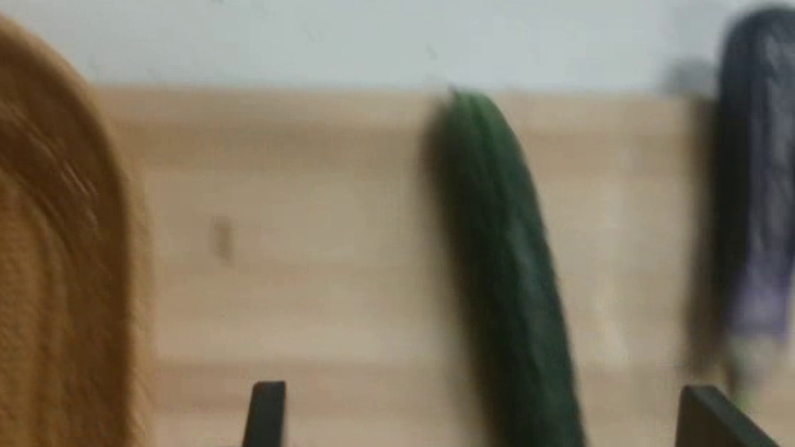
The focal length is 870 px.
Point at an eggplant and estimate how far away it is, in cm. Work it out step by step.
Pixel: (755, 193)
Edges: (752, 10), (752, 392)
Apparent size = 392 - 10 = 382 px
Physical size ≈ 17.9 cm
Depth = focal length × physical size / apparent size = 870 × 17.9 / 382 = 40.8 cm
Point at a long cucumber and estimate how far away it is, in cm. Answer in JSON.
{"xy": [518, 324], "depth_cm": 38.0}
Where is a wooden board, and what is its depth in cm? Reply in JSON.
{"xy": [289, 264], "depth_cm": 40.9}
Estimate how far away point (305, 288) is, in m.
0.406
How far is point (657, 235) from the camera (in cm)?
42.2
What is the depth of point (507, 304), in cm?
38.4
